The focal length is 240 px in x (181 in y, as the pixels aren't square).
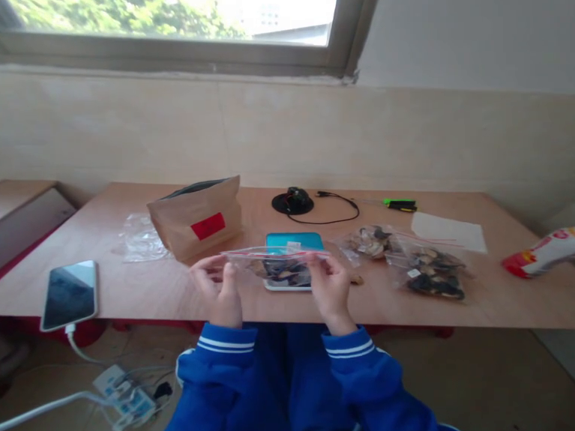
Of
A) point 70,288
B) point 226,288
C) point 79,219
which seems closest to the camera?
point 226,288

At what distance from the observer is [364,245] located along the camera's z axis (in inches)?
21.48

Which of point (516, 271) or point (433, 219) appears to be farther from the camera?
point (433, 219)

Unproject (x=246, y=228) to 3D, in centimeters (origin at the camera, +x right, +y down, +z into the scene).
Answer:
(-10.9, 4.6, 63.2)

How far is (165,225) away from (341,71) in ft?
1.834

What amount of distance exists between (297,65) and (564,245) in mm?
685

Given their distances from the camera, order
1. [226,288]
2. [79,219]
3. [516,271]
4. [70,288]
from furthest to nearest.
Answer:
[79,219], [516,271], [70,288], [226,288]

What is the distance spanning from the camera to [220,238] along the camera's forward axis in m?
0.540

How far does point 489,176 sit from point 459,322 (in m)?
0.598

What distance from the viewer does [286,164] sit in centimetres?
70.5

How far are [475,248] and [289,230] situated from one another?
461mm

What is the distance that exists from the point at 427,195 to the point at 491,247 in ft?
0.864

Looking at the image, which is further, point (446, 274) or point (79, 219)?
point (79, 219)

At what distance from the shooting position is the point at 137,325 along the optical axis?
36.12 inches

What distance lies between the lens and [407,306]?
1.495 ft

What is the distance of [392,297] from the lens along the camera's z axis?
0.469 m

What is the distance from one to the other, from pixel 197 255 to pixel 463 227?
69.3 centimetres

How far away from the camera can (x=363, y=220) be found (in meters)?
0.668

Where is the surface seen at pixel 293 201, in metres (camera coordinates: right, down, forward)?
(0.015, -0.054, 0.685)

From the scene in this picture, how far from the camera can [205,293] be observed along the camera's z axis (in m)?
0.302

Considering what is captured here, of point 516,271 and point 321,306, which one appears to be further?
point 516,271

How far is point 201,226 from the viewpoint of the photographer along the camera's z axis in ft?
1.500

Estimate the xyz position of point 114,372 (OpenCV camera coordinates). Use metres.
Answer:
(-0.565, 0.683, 0.762)
